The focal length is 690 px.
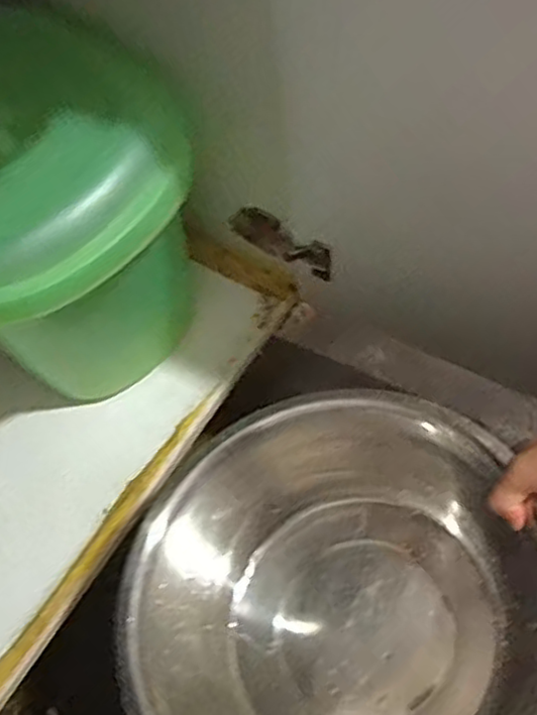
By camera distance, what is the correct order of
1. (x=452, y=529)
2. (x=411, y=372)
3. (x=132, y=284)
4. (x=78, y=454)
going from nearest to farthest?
1. (x=452, y=529)
2. (x=132, y=284)
3. (x=78, y=454)
4. (x=411, y=372)

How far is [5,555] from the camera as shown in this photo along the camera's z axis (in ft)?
2.235

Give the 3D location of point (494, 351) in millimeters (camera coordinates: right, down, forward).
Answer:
(246, -6, 729)

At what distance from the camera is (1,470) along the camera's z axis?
0.711m

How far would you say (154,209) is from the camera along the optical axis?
0.526m

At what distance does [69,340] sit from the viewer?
2.023ft

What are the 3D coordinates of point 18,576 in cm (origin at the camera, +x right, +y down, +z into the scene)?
(-23.7, 21.0, 67.3)

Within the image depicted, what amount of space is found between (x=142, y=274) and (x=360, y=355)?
0.338m

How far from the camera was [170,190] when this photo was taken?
53.2 centimetres

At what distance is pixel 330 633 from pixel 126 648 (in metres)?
0.173

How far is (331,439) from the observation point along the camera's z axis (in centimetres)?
56.7

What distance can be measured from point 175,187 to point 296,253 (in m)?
0.171

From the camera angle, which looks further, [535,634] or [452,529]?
[452,529]

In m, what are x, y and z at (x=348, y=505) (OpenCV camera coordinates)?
(0.067, 0.124, 0.562)

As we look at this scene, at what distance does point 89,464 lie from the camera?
2.335 feet

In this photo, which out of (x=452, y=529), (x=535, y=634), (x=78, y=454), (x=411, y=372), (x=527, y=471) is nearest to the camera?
(x=527, y=471)

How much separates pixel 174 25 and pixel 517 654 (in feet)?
1.774

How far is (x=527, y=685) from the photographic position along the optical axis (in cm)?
46.6

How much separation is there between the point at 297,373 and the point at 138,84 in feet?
1.317

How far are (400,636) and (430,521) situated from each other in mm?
95

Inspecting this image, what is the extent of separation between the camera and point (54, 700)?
70.7cm

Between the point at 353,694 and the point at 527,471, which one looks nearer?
the point at 527,471

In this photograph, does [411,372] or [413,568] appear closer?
[413,568]
